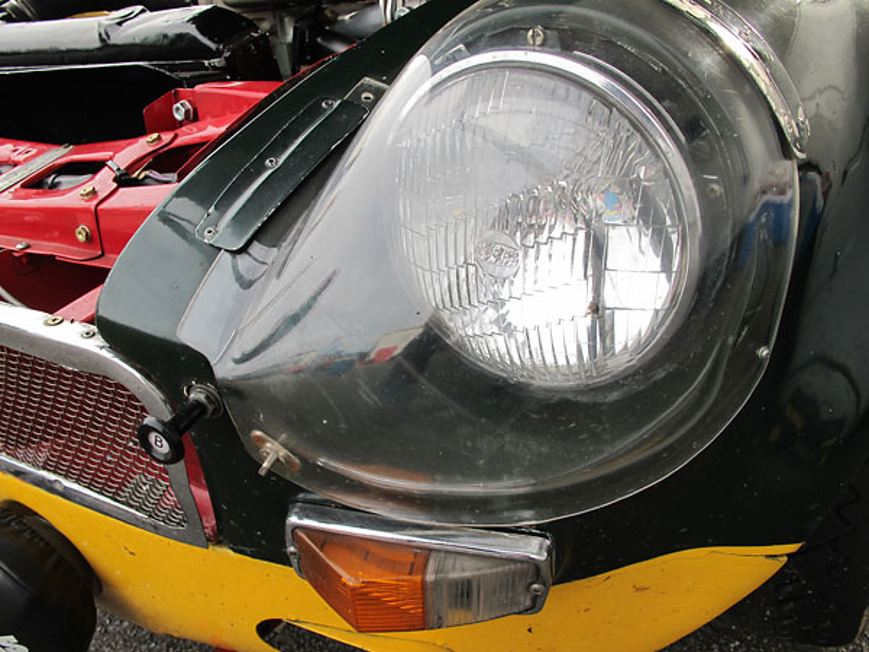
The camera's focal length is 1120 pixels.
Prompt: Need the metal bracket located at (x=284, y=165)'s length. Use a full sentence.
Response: From one end to the other, the metal bracket located at (x=284, y=165) is roughly 0.132 meters.

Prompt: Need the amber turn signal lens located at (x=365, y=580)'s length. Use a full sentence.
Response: From one end to the other, the amber turn signal lens located at (x=365, y=580) is roughly 0.081 meters.

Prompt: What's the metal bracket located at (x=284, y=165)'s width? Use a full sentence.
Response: The real width of the metal bracket located at (x=284, y=165) is roughly 0.029 meters.

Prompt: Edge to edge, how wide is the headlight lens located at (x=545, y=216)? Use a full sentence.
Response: Measured across, the headlight lens located at (x=545, y=216) comes to 0.167 meters.

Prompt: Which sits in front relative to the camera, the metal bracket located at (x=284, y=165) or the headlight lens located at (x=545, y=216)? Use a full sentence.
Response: Measured from the camera, the closer of the metal bracket located at (x=284, y=165) and the headlight lens located at (x=545, y=216) is the headlight lens.

